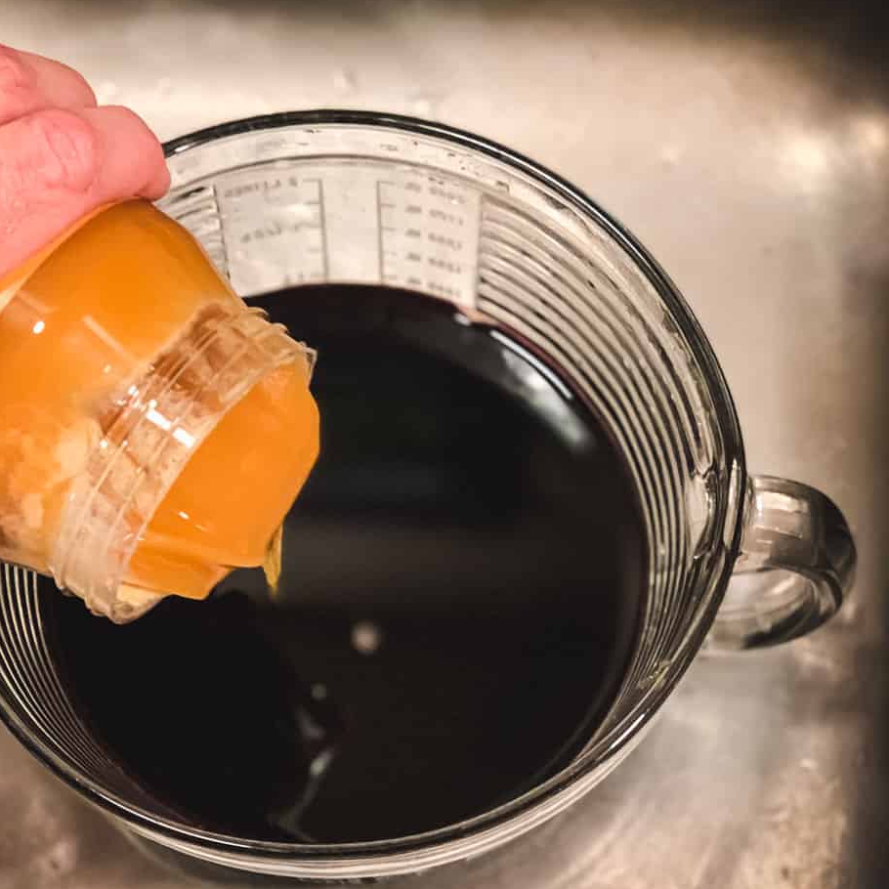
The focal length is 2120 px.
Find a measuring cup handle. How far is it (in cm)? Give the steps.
Position in the image: (784, 566)
Edges: (752, 648), (814, 488)
Size in the image = √((814 − 752)² + (648 − 488)²) = 172 px
True size ≈ 4.0 cm
Distance = focal length × true size ÷ size in the image = 2120 × 4.0 ÷ 172 = 49.3 cm
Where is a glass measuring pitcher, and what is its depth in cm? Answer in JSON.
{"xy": [521, 295], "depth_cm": 56.8}
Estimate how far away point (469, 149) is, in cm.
52.8
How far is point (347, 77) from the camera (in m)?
0.663
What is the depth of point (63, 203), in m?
0.431
